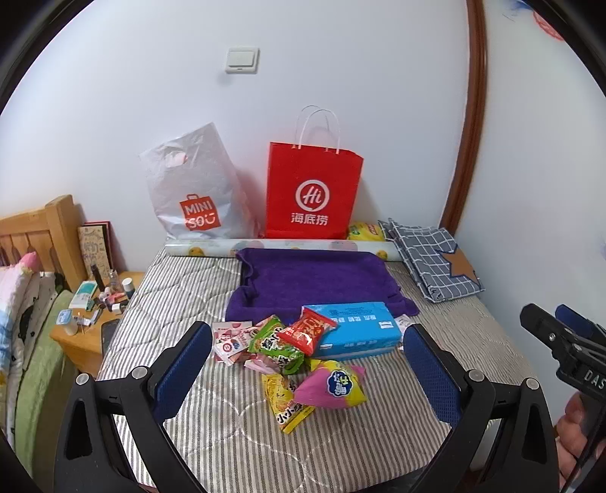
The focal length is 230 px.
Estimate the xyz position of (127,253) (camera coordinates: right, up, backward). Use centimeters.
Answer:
(-67.3, 1.8, -67.9)

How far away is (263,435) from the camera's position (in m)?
0.235

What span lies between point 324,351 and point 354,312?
0.293ft

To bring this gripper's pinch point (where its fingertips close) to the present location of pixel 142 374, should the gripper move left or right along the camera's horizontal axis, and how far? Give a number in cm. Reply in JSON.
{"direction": "left", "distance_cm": 5.9}

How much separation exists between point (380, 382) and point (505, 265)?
58.9 cm

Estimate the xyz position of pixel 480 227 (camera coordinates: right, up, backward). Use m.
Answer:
(0.615, 0.110, -0.659)

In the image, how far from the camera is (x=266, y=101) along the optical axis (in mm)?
534

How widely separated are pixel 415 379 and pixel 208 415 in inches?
12.95

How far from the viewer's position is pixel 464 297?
1.813 feet

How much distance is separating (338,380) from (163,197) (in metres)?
0.537

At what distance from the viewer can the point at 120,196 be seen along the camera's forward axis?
572mm

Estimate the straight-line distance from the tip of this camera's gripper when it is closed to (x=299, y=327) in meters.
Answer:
0.187

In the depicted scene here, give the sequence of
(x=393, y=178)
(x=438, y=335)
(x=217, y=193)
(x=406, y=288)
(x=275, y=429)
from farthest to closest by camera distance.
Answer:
(x=393, y=178) > (x=406, y=288) > (x=217, y=193) > (x=438, y=335) > (x=275, y=429)

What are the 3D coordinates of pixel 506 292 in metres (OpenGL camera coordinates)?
(0.632, -0.109, -0.533)

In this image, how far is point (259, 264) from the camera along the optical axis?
0.549 metres

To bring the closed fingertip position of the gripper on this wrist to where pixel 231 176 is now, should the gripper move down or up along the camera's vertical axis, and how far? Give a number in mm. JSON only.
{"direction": "up", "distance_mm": 229}

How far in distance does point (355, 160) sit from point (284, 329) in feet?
1.406

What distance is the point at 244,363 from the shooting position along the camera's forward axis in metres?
0.327

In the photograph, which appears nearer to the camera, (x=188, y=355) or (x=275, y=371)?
(x=188, y=355)

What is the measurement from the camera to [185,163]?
1.356 feet

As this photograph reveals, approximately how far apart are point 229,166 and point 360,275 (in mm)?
416

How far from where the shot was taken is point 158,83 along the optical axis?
427 millimetres

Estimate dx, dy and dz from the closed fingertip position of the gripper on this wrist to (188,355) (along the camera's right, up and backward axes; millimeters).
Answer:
(-49, -5, 50)

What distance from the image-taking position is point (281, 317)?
0.393m

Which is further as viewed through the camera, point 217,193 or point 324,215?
point 324,215

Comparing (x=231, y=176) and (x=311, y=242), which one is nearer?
(x=231, y=176)

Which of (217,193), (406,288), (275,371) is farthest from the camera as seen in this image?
(406,288)
